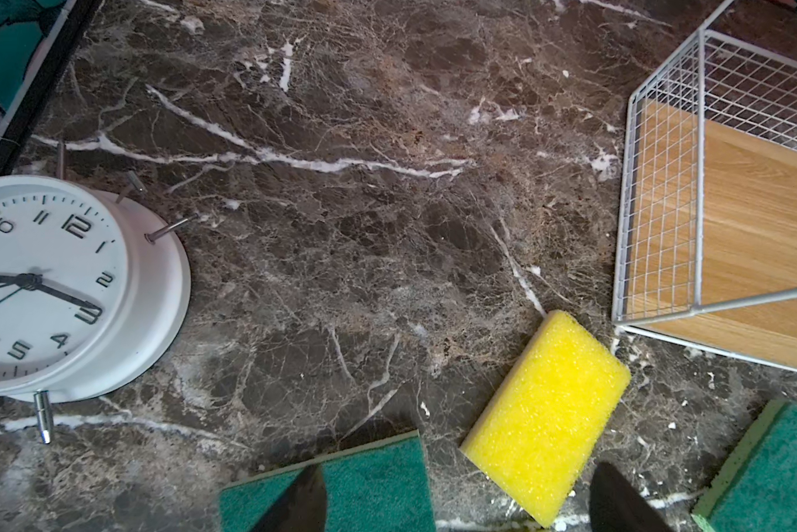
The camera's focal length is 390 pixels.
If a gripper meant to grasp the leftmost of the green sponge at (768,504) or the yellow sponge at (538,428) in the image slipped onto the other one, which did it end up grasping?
The green sponge

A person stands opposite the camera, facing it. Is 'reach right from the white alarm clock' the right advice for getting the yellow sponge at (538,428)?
No

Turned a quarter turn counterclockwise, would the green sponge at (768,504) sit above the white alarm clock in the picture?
Yes

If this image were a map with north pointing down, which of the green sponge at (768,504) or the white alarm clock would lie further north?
The green sponge

